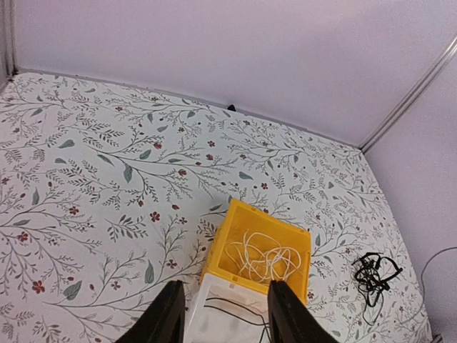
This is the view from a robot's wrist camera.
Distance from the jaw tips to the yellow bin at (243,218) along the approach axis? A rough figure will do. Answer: 0.22m
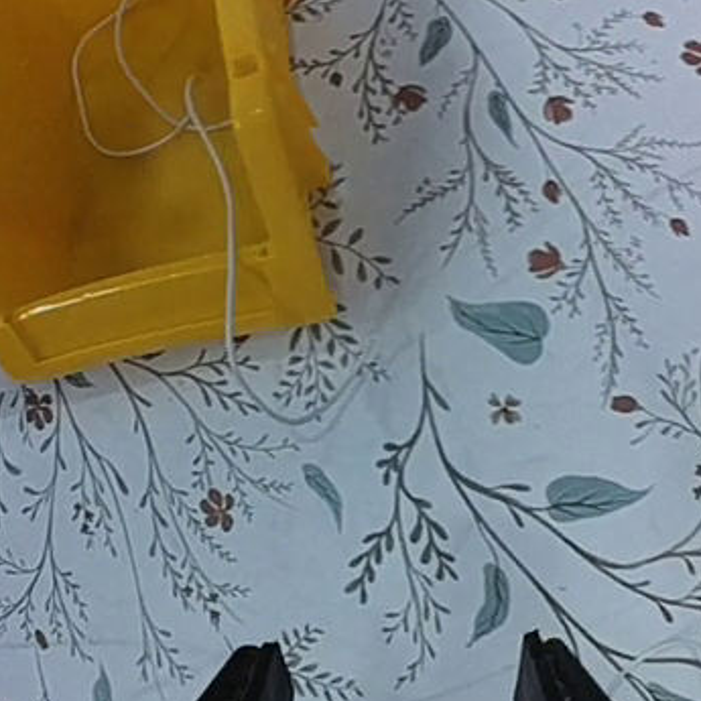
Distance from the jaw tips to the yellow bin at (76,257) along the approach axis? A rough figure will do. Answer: 0.18m
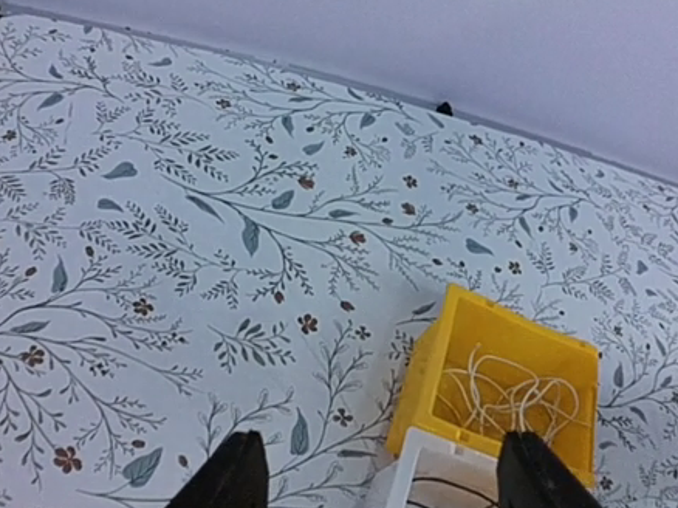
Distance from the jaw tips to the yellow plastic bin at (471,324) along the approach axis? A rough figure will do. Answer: 0.24m
